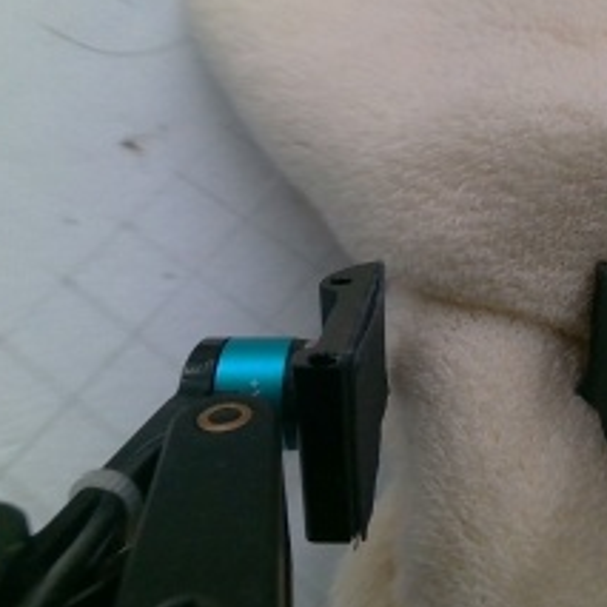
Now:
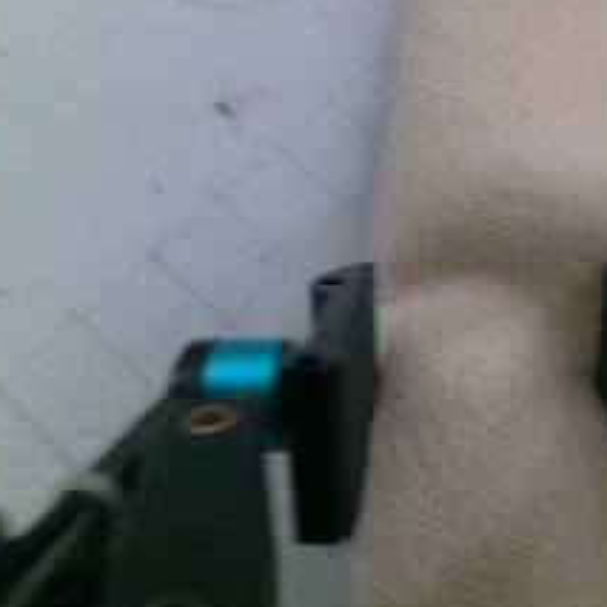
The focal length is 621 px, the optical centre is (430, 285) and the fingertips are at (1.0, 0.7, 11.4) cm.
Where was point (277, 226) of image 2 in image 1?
[181, 244]
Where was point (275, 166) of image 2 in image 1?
[177, 192]
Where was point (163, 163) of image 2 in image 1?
[75, 198]
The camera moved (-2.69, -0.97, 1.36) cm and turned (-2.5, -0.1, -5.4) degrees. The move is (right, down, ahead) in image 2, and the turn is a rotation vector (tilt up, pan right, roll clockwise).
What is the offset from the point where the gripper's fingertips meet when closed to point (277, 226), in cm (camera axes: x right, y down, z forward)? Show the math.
Same point in image 1: (181, 244)
Lens distortion: small
Corrected for the turn = (181, 244) rotated by (2.5, 0.1, 5.4) degrees = (187, 193)
Parallax in x = 187 - 277 = -90 px
Pixels from centre = 187 - 430 = -243 px
Depth = (focal length * move right - pixels from centre * move ahead) / parallax = (621 * (-2.69) - (-243) * 1.36) / (-90) = (-1670.49 - (-330.48)) / (-90) = -1340.01 / (-90) = 14.9 cm
Right of the camera = (x - centre x) * depth / focal length = (277 - 430) * 14.9 / 621 = -3.7 cm
Down from the camera = (y - centre y) * depth / focal length = (226 - 285) * 14.9 / 621 = -1.4 cm
Offset = (right, down, depth) - fingertips = (-3.7, -1.4, 14.9) - (1.0, 0.7, 11.4) = (-4.7, -2.1, 3.5) cm
Between the fingers? no
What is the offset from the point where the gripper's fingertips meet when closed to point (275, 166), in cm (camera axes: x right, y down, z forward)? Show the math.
Same point in image 1: (177, 192)
Lens distortion: small
Corrected for the turn = (177, 192) rotated by (2.5, 0.1, 5.4) degrees = (187, 141)
Parallax in x = 187 - 275 = -88 px
Pixels from centre = 187 - 430 = -243 px
Depth = (focal length * move right - pixels from centre * move ahead) / parallax = (621 * (-2.69) - (-243) * 1.36) / (-88) = (-1670.49 - (-330.48)) / (-88) = -1340.01 / (-88) = 15.2 cm
Right of the camera = (x - centre x) * depth / focal length = (275 - 430) * 15.2 / 621 = -3.8 cm
Down from the camera = (y - centre y) * depth / focal length = (166 - 285) * 15.2 / 621 = -2.9 cm
Offset = (right, down, depth) - fingertips = (-3.8, -2.9, 15.2) - (1.0, 0.7, 11.4) = (-4.8, -3.6, 3.8) cm
Between the fingers? no
